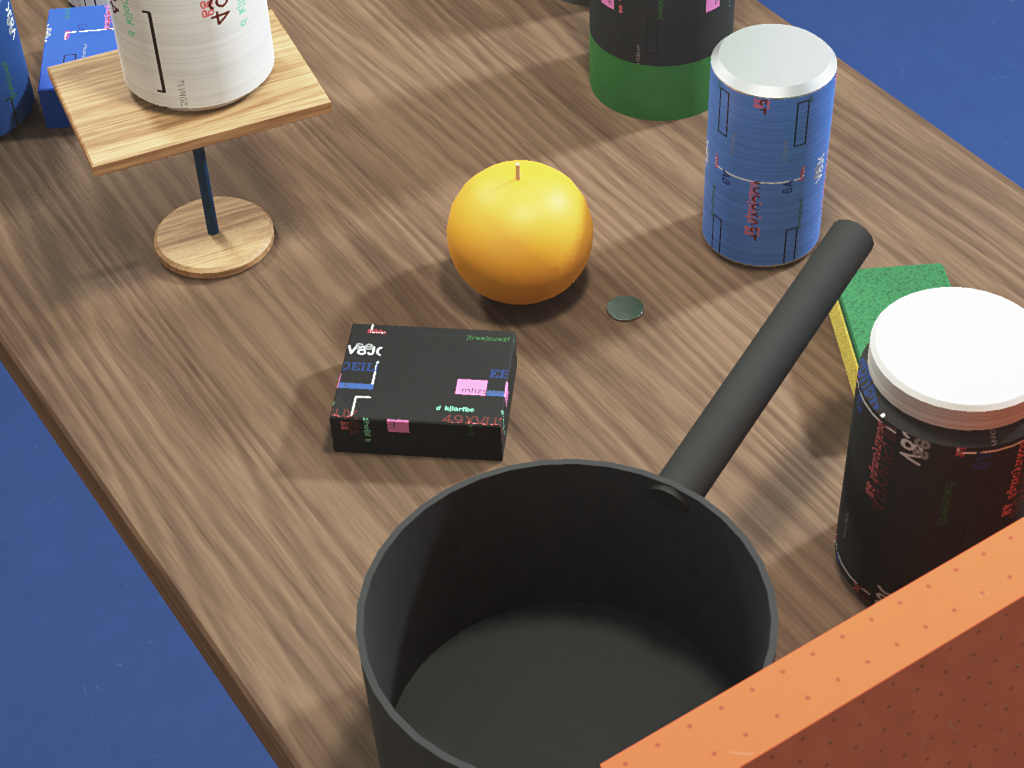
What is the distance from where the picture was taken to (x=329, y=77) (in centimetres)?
119.9

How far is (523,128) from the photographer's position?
3.787 ft

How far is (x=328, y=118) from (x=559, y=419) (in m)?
0.300

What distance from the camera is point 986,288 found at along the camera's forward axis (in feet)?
3.399

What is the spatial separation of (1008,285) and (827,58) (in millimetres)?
166

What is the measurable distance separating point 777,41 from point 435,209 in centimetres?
22.5

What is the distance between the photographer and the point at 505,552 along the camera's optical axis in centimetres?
85.2

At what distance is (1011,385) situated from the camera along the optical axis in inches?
30.78

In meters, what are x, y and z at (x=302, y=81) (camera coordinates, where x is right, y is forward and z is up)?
(-0.112, 1.006, 0.161)

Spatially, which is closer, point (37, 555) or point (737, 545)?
point (737, 545)

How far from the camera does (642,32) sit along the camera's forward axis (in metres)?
1.113

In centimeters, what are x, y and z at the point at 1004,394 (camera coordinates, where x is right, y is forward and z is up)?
(20.3, 77.8, -0.4)

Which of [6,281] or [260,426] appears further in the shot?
[6,281]

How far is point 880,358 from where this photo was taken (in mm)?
796

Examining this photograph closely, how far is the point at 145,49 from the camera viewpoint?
961mm

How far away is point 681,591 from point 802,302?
0.142m

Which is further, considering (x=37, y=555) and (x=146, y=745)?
(x=37, y=555)
